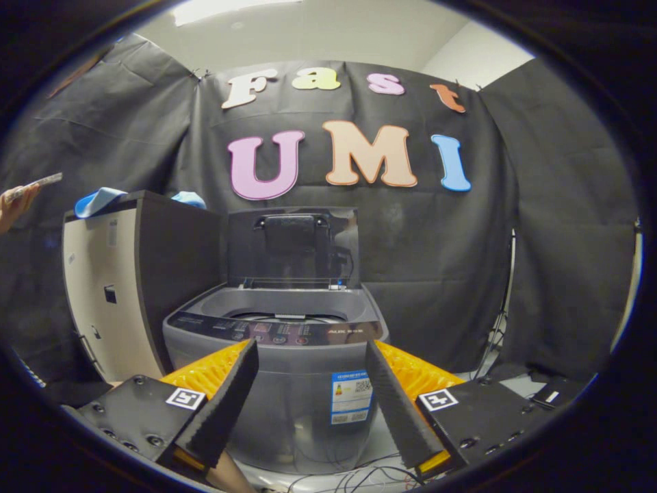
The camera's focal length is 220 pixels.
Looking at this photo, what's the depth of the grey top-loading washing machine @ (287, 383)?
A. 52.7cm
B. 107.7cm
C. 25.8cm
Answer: C. 25.8cm
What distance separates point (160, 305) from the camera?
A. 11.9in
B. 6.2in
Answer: A. 11.9in
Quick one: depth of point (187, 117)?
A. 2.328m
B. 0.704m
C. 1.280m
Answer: B. 0.704m
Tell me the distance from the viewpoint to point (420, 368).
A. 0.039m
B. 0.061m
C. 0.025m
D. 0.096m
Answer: D. 0.096m
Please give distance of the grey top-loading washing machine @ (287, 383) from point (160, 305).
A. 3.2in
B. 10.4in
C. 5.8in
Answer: B. 10.4in
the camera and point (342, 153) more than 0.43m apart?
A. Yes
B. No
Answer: A. Yes
